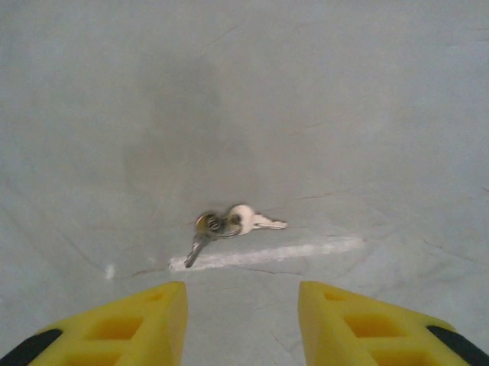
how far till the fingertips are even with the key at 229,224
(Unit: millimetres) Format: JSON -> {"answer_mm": 50}
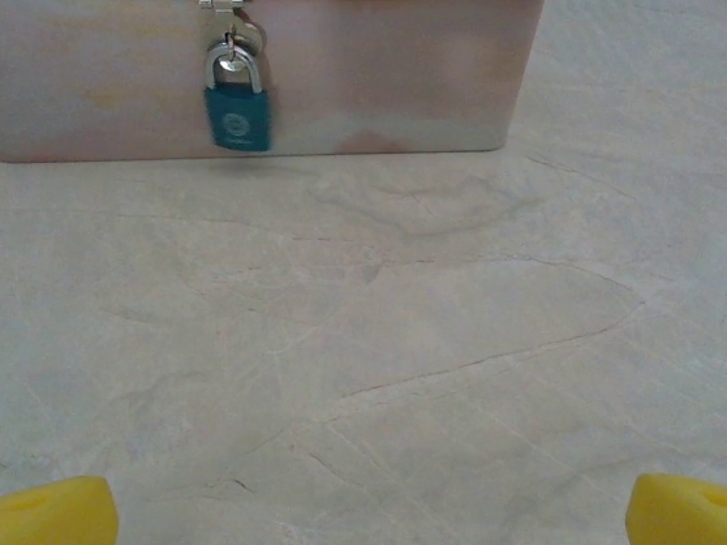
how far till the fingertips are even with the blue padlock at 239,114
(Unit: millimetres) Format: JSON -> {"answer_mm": 147}
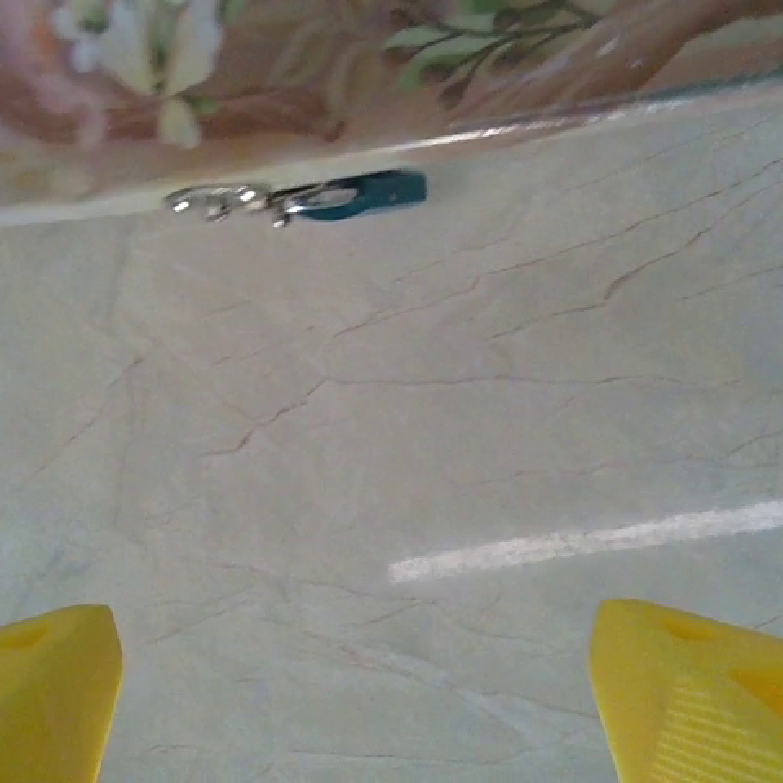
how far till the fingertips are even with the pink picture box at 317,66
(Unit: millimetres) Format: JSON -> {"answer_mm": 38}
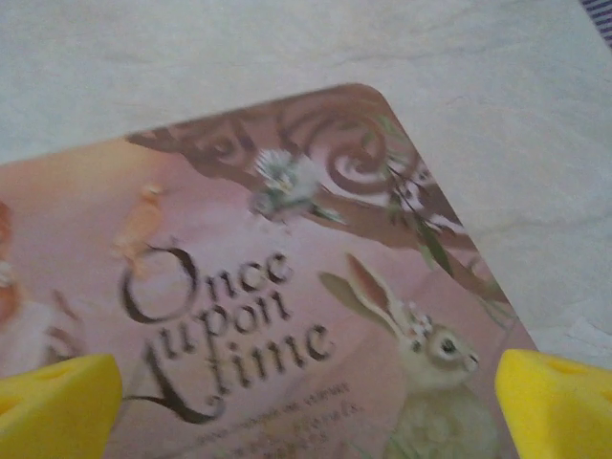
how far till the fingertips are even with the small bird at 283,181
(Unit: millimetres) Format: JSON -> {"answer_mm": 71}
